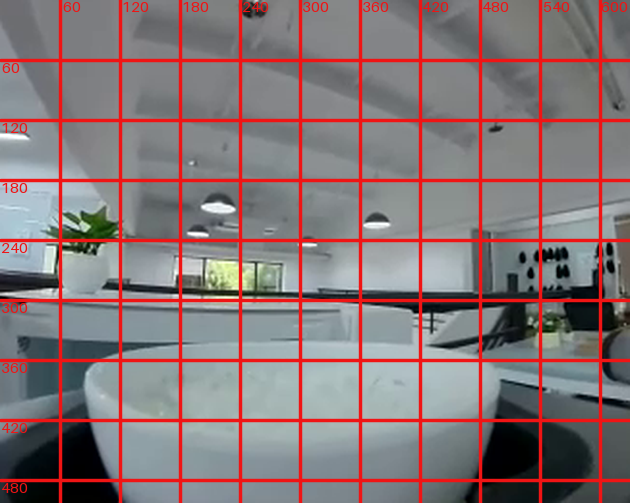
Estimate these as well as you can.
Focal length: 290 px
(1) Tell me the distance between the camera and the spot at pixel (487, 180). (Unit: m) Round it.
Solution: 4.6m
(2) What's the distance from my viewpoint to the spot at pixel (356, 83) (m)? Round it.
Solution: 3.5m
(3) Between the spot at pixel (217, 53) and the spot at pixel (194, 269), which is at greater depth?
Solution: the spot at pixel (194, 269)
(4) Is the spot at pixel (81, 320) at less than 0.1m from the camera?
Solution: no
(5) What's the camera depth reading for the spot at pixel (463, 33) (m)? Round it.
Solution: 2.5m
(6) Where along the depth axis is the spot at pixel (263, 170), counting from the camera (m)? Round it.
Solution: 5.3m
